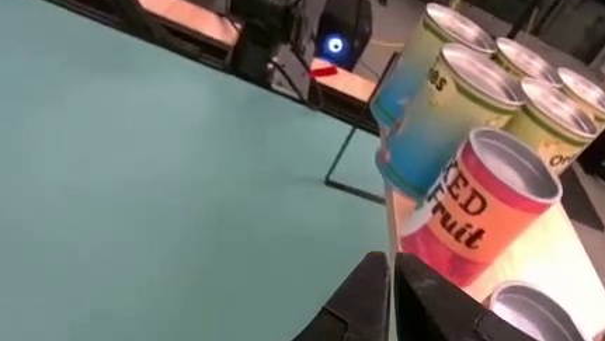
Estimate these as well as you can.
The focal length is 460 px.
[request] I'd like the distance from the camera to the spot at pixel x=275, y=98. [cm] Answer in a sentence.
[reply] The spot at pixel x=275, y=98 sits about 64.7 cm away.
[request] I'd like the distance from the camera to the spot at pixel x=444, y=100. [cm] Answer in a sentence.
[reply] The spot at pixel x=444, y=100 sits about 29.7 cm away.
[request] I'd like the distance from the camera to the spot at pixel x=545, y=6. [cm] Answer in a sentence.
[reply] The spot at pixel x=545, y=6 sits about 422.0 cm away.
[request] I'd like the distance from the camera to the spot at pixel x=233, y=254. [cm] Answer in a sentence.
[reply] The spot at pixel x=233, y=254 sits about 42.6 cm away.
